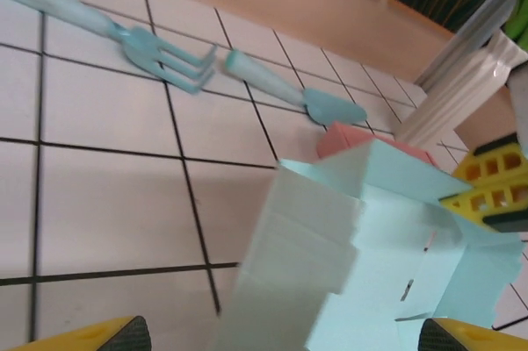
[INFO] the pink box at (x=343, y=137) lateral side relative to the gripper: Right
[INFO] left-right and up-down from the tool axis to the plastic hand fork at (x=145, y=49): 13.6 cm left; 6.0 cm up
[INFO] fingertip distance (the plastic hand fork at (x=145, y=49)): 34.1 cm
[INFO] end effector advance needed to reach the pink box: 28.7 cm
